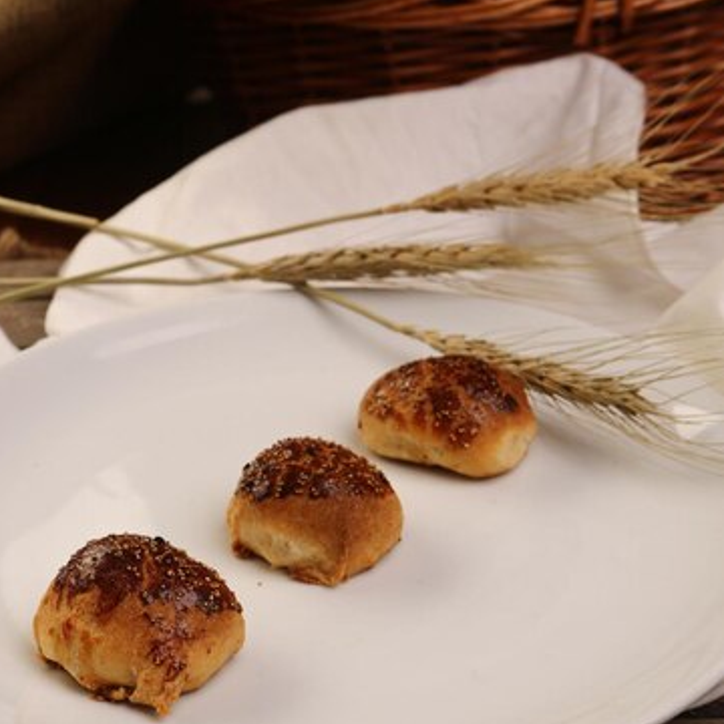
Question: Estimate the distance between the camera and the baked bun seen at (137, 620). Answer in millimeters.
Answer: Looks like 735 millimeters.

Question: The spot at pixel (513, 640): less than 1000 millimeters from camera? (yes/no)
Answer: Yes

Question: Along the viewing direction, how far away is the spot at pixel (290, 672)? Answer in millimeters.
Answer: Maybe 752 millimeters.

